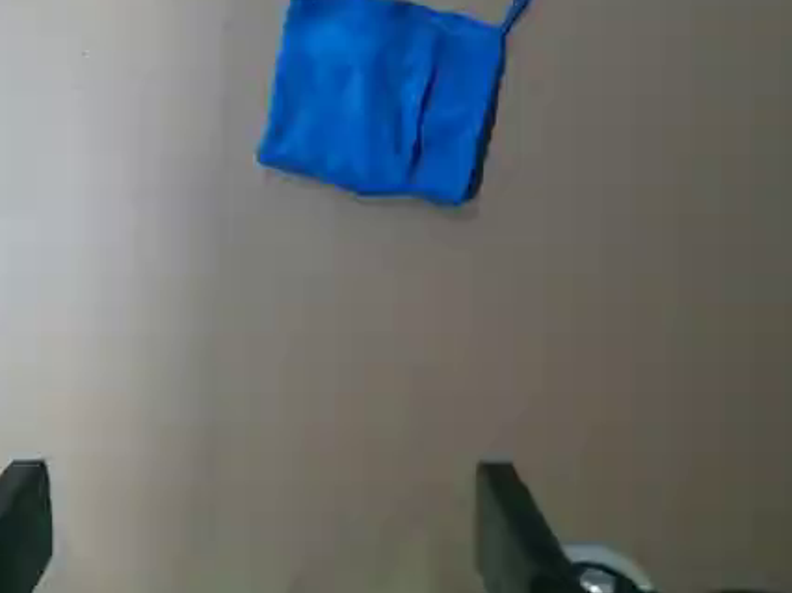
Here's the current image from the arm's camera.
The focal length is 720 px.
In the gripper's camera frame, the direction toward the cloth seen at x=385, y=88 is up.
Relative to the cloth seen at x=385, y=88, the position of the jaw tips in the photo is lower.
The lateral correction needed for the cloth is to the right.
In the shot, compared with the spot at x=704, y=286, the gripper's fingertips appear lower.
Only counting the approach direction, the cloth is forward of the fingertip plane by 41.6 cm.
